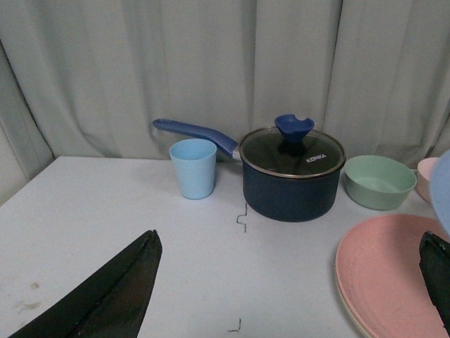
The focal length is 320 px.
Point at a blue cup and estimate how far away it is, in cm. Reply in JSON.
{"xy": [193, 187], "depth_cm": 52.5}
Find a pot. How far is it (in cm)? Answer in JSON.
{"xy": [295, 150], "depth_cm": 50.4}
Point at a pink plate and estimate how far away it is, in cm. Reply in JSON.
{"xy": [381, 283], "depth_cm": 39.0}
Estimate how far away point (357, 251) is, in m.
0.425
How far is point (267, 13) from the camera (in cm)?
46.2
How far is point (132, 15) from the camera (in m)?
0.477
